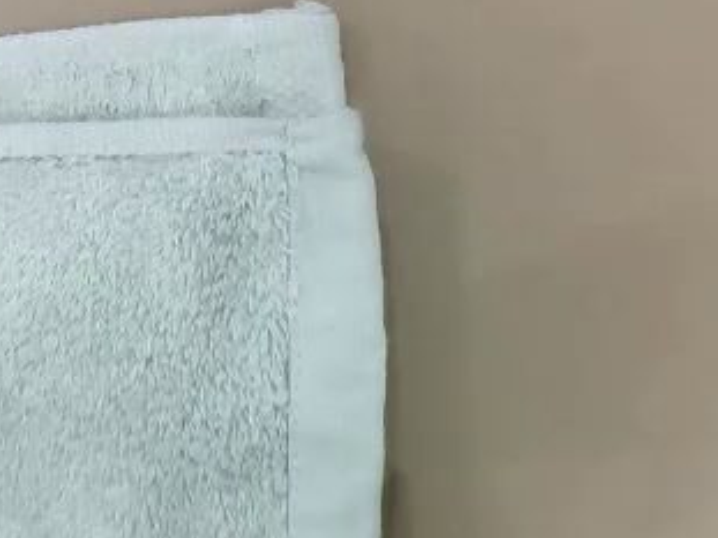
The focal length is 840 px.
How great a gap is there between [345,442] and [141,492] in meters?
0.043

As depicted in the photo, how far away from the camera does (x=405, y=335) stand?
166 millimetres

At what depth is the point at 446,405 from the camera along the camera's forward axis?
0.167 meters

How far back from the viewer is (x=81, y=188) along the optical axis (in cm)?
15.8

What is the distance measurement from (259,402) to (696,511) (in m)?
0.100

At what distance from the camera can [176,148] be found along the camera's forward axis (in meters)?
0.159

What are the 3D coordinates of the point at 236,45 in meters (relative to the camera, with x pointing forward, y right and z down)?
(0.159, -0.023, -0.044)

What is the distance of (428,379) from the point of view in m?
0.167

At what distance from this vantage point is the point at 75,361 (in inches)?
6.33

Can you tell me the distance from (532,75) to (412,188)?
0.111 feet

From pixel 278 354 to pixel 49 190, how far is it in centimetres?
5.6

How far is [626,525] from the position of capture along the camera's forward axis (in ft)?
0.564

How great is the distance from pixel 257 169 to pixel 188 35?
30 millimetres

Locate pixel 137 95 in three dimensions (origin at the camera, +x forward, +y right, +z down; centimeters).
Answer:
(15.9, -4.3, -3.5)

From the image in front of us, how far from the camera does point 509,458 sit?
169 millimetres

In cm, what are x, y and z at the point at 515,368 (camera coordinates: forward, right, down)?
(16.8, 3.2, 2.0)

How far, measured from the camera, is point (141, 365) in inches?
6.38

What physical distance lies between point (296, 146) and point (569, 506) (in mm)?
94
